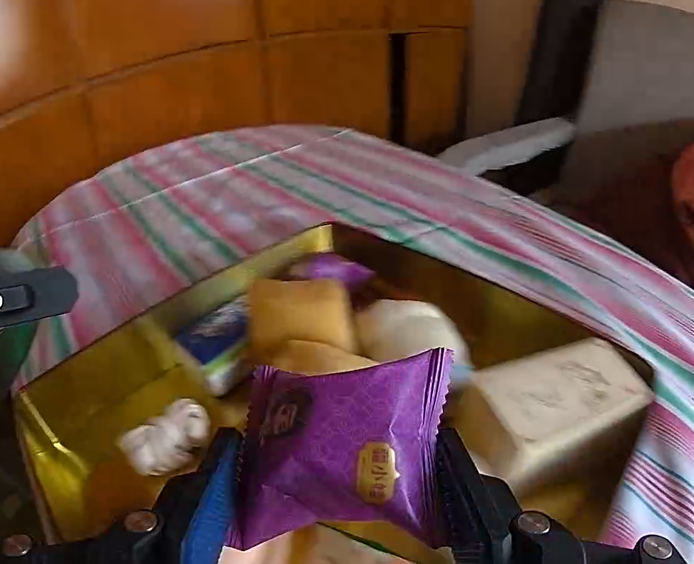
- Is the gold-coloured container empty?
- No, there are several items inside it.
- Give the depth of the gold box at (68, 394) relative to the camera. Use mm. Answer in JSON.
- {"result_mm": 226}
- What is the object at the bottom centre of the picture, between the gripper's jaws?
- A purple snack packet.
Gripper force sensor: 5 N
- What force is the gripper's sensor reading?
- 5 N
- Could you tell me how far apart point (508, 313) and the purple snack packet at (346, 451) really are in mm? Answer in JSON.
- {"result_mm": 210}
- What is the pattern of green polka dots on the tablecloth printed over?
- It has stripes, not polka dots.
